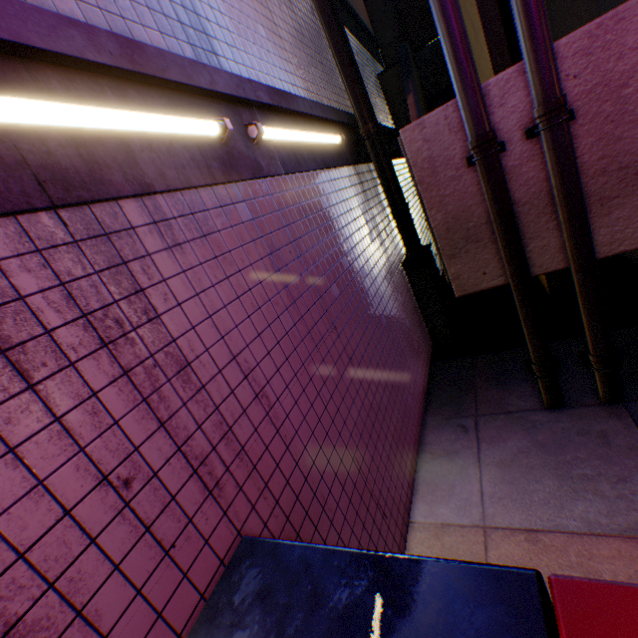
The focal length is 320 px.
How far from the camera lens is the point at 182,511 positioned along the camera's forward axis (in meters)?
1.39

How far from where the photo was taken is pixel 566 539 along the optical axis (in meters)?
2.62

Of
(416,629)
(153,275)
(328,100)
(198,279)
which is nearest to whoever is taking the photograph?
(416,629)

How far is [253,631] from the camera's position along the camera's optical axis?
1.02 metres

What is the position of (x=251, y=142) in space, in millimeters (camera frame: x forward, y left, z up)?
(2580, 544, 1431)

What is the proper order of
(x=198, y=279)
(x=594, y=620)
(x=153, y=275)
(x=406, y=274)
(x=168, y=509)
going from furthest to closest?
1. (x=406, y=274)
2. (x=198, y=279)
3. (x=153, y=275)
4. (x=168, y=509)
5. (x=594, y=620)

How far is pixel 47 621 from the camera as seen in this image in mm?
965

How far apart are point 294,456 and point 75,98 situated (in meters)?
2.21

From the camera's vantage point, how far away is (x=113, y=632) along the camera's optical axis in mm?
1088

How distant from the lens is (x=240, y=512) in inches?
64.4

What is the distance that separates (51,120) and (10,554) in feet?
5.01

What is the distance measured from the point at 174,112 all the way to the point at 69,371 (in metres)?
1.64

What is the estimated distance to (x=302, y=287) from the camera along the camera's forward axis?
271cm

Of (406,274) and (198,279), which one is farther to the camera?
(406,274)

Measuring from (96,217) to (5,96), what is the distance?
0.49 m

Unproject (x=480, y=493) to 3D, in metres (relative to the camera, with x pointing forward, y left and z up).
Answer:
(3.27, -1.66, -1.79)

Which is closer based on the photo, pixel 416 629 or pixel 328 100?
pixel 416 629

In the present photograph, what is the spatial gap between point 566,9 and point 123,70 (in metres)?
7.67

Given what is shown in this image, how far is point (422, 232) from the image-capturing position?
8.88 metres

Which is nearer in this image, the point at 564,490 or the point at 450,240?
the point at 564,490

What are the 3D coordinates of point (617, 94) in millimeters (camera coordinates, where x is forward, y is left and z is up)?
(2797, -2618, 1971)

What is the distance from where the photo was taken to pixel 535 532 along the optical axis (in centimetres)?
276

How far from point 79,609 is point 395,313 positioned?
435 centimetres
